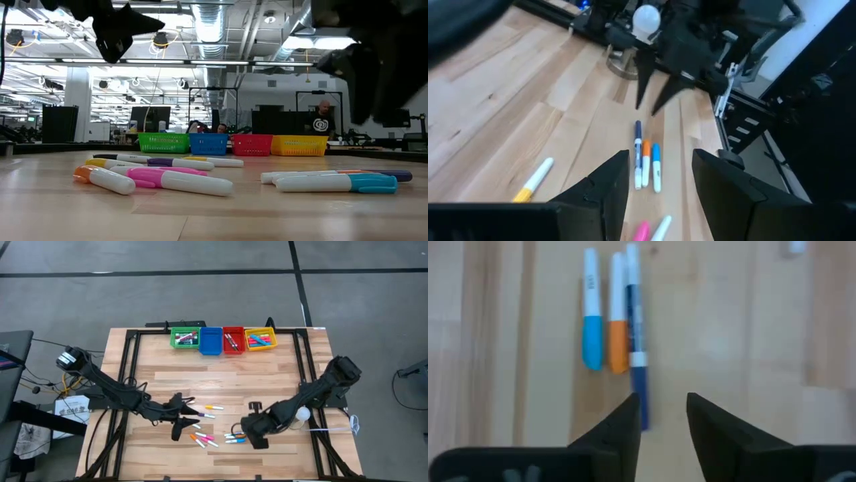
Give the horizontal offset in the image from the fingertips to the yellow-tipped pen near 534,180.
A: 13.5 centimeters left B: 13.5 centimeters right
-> A
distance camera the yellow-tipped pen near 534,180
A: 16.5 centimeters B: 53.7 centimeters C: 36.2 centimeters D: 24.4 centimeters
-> D
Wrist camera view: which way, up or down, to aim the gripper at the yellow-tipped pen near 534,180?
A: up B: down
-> B
